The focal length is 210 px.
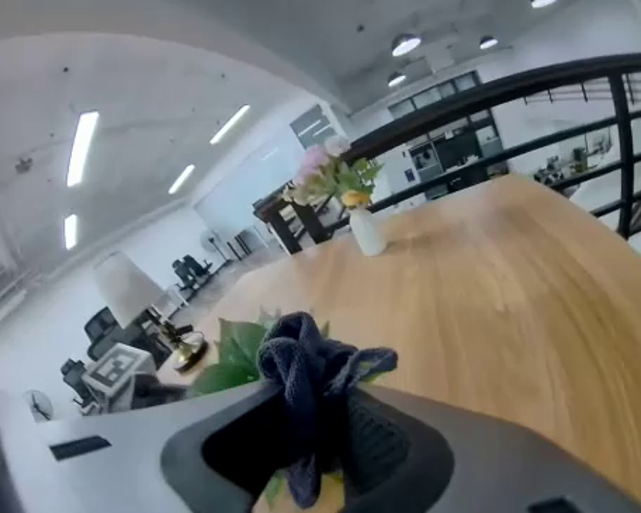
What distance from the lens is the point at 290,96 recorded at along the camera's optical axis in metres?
4.111

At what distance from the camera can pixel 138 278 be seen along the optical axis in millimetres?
424

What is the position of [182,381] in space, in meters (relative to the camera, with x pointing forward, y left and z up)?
(0.437, 0.363, -0.322)

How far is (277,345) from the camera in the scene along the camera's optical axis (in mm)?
95

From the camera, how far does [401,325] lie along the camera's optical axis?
0.938 feet

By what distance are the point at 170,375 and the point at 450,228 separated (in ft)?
2.768

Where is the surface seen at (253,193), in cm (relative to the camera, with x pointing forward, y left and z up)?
(503.2, 163.6, 157.9)

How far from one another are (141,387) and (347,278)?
417mm

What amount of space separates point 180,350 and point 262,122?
206.60 inches

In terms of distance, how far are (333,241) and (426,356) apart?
1.854 feet

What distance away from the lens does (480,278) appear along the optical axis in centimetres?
27.3

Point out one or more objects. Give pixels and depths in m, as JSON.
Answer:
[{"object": "bunched dark blue cloth", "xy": [308, 367], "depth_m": 0.092}]

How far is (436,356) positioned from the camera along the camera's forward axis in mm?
216

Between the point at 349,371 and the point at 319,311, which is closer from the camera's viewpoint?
the point at 349,371

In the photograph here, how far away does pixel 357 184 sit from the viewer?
1.496ft

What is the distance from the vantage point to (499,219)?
356 mm

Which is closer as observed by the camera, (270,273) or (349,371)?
(349,371)

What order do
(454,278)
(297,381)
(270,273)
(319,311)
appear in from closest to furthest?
1. (297,381)
2. (454,278)
3. (319,311)
4. (270,273)
